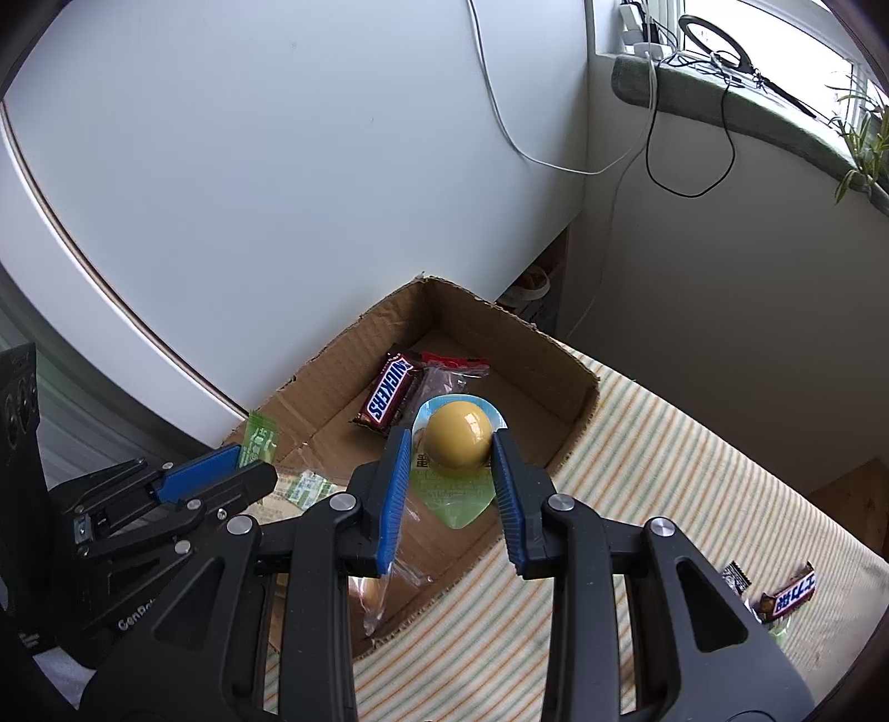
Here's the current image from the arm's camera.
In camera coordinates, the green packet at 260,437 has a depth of 6 in.
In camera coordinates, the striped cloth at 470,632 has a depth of 6 in.
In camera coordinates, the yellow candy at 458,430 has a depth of 4 in.
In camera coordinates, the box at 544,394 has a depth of 9 in.
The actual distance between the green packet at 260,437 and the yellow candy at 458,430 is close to 4 in.
